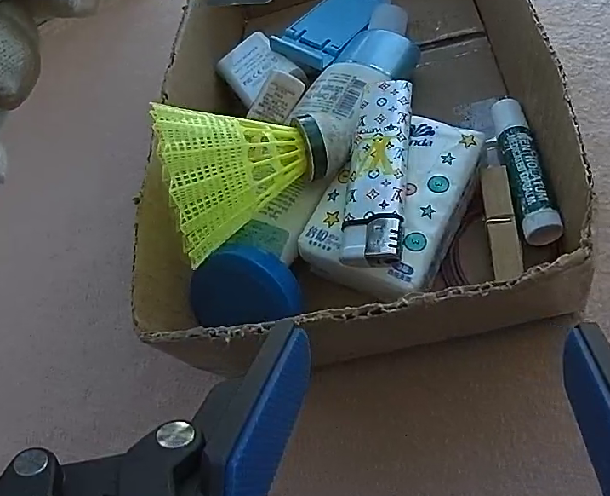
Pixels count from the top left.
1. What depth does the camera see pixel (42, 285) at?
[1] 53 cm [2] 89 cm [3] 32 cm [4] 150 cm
3
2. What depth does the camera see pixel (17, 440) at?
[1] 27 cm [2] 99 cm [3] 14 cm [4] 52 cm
1
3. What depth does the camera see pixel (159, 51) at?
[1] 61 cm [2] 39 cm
2
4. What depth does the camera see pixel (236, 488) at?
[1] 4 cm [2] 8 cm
2
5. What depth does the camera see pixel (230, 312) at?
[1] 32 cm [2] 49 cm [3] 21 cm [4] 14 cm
3
